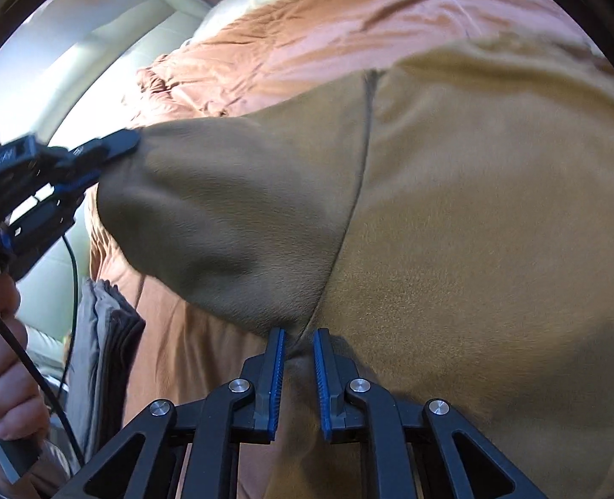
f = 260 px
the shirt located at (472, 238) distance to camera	4.4 inches.
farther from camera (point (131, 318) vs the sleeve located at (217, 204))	Point (131, 318).
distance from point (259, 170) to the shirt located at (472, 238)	4.5 inches.
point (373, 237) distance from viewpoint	5.3 inches.
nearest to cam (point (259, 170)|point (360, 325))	Point (360, 325).
